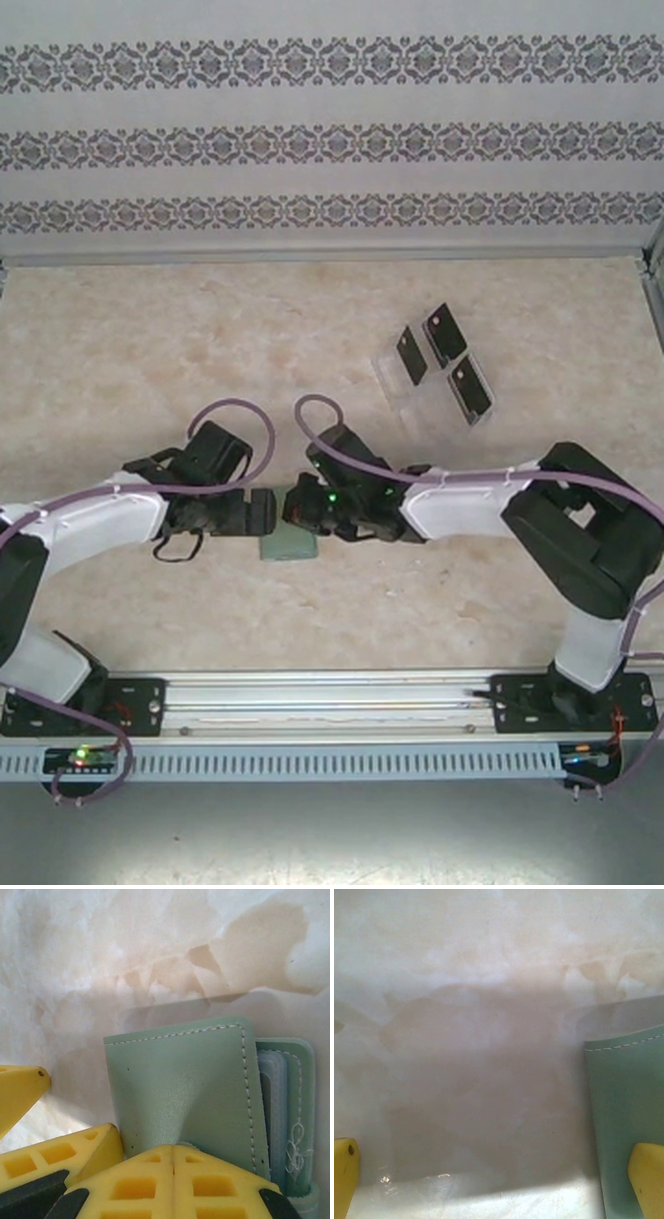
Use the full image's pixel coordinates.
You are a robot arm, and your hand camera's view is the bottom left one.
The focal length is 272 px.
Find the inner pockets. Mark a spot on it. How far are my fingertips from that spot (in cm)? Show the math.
Where the fingertips would meet: pixel (176, 1159), depth ≈ 9.3 cm
Inner pockets: pixel (286, 1102), depth ≈ 8.1 cm
Ahead = object depth - fingertip depth = 8.1 - 9.3 = -1.2 cm
Right of the fingertips ≈ 3.3 cm
Down from the fingertips ≈ -2.2 cm
Straight-line distance = √(ahead² + right² + down²) = √((-1.2)² + 3.3² + (-2.2)²) = 4.1 cm
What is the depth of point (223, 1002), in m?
0.092
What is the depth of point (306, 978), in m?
0.075
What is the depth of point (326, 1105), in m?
0.076
